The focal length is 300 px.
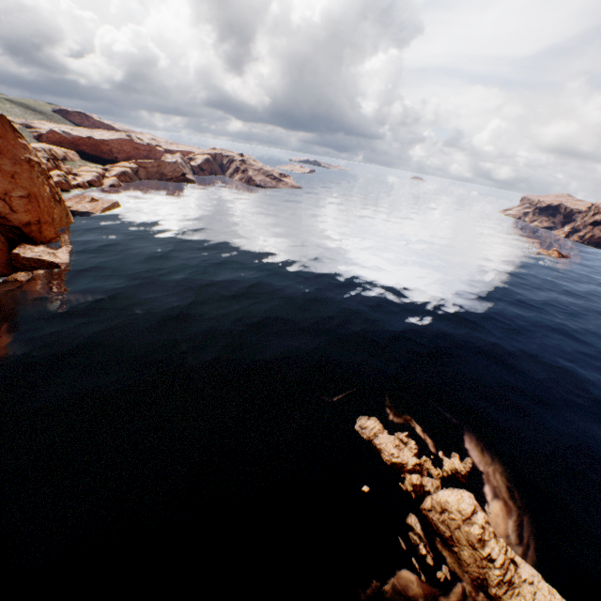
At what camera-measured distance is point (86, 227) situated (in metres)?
59.6

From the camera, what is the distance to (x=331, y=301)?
47031 mm

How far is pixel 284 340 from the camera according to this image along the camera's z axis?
36.5 m

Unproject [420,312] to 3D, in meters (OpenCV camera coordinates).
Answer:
(19.29, 1.89, 48.41)

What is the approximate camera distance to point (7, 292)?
3672 centimetres

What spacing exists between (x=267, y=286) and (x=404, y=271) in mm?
31778

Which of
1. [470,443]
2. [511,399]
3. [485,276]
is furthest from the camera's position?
[485,276]

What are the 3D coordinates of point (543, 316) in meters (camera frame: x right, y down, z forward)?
(43.50, 2.94, 53.84)

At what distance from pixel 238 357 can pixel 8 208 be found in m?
43.1

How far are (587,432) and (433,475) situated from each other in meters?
19.6

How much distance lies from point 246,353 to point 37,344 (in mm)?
20582

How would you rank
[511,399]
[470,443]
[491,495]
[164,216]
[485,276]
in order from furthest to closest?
[164,216]
[485,276]
[511,399]
[470,443]
[491,495]

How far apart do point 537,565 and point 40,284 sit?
5660 centimetres

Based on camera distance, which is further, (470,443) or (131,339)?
(131,339)

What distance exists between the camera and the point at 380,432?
2598cm

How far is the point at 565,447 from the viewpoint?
28.2 m

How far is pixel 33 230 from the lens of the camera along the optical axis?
157 feet

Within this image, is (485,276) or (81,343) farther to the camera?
(485,276)

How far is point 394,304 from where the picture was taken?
49.5 meters

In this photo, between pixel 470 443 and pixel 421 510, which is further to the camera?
pixel 470 443

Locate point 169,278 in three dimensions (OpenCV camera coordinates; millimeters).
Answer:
(-20067, -3380, 46031)

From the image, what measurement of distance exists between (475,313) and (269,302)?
115 feet

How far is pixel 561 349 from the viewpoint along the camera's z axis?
44.3 m
